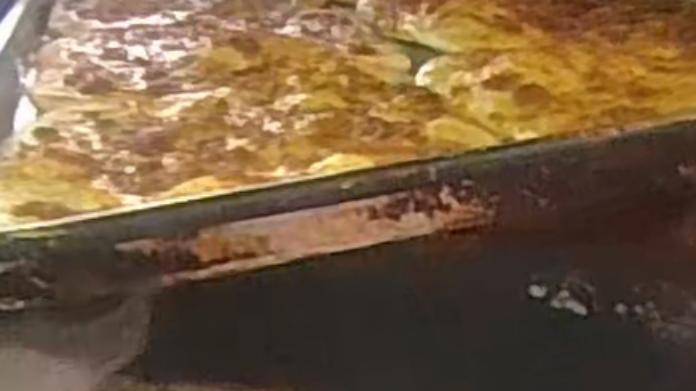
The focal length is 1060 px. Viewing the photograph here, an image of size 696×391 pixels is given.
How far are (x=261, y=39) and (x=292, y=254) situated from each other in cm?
22.5

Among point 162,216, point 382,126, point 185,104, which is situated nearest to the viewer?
point 162,216

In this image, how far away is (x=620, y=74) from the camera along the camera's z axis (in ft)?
1.373

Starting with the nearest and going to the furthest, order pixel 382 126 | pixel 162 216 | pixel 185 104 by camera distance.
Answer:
pixel 162 216 < pixel 382 126 < pixel 185 104

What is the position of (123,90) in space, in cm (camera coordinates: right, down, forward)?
(-10.3, -4.9, 50.1)

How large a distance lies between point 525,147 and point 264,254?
0.084m

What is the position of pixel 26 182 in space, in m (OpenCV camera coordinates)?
(-0.110, -0.005, 0.380)

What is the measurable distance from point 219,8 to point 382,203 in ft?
1.282

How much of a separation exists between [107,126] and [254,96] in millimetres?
63

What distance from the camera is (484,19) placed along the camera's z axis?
525mm

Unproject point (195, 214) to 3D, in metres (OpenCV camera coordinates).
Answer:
(-0.043, 0.005, 0.306)

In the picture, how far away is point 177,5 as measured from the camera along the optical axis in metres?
0.704

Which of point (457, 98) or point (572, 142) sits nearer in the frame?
point (572, 142)

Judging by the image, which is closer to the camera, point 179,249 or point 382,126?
point 179,249

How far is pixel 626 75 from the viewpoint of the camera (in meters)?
0.417

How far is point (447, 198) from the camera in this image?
1.058ft

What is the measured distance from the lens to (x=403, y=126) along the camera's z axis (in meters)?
0.393

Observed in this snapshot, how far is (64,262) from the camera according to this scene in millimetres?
307

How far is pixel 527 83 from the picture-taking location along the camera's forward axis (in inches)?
16.18

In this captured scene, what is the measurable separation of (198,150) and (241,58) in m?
0.122

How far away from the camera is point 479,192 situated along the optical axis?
325 mm

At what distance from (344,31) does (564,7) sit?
0.410ft
